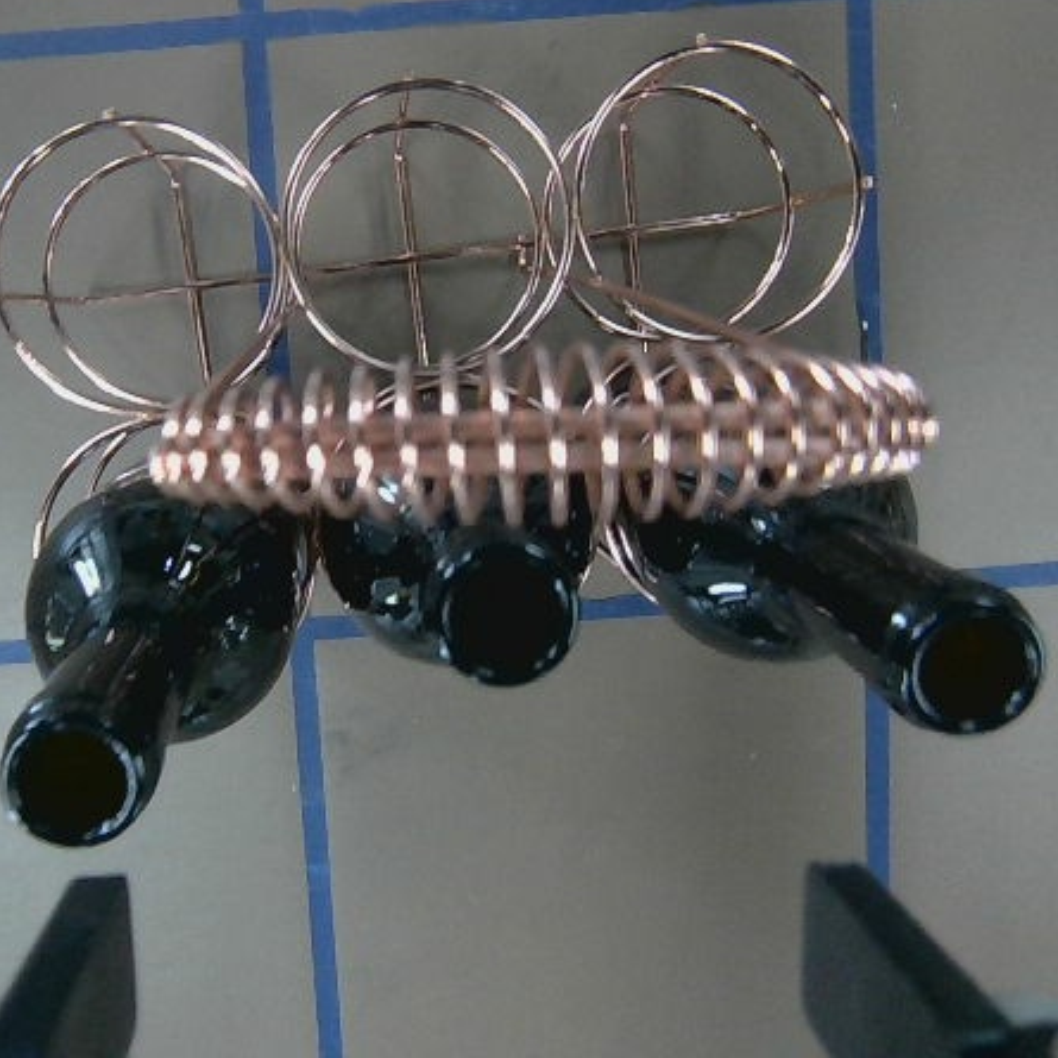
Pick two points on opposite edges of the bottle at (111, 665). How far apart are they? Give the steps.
Real size ~ 6.1 cm
Edges: (31, 648), (261, 697)
Size in pixels = sqrt((261 - 31)**2 + (697 - 648)**2) = 235 px
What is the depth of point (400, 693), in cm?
45.5
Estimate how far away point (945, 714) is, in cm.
19.9
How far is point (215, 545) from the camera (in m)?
0.275
